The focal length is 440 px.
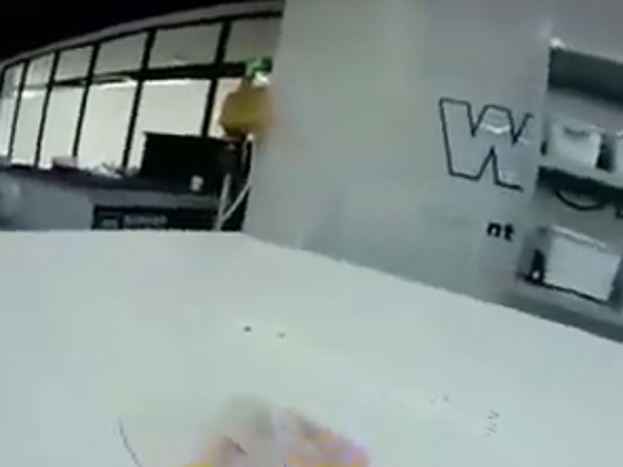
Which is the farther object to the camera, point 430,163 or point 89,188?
point 430,163

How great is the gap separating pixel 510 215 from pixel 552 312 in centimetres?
64.9

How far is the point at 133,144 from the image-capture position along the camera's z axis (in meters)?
4.251

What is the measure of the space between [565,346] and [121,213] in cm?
210.8

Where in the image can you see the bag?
[270, 442]

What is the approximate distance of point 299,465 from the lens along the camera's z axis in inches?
8.18

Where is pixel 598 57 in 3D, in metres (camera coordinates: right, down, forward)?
(1.357, -0.828, 1.638)

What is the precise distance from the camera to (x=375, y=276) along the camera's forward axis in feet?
2.800

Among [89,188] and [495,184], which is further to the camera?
[495,184]

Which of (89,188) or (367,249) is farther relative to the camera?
(367,249)

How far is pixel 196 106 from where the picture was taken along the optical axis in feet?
12.929

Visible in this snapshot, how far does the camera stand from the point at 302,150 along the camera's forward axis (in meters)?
2.817

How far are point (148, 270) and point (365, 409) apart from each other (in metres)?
0.370

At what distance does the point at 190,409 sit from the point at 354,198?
8.325 feet

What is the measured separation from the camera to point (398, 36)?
2.553 metres

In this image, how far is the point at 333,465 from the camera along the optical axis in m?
0.212

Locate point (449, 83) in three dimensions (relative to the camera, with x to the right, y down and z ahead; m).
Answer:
(0.854, -0.913, 2.517)

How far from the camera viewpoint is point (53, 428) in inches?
7.22
